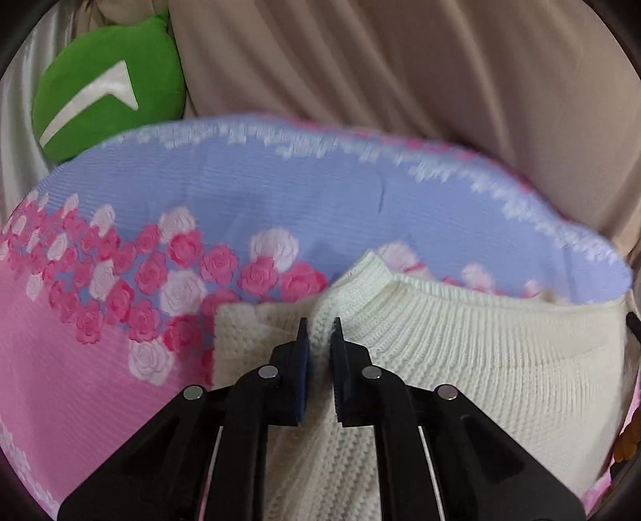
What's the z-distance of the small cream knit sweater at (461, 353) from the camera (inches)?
approx. 5.4 in
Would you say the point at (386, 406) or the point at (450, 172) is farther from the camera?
the point at (450, 172)
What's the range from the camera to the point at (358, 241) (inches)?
approx. 8.1 in
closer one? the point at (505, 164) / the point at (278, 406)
the point at (278, 406)
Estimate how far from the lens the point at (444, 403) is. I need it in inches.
approx. 2.3 in
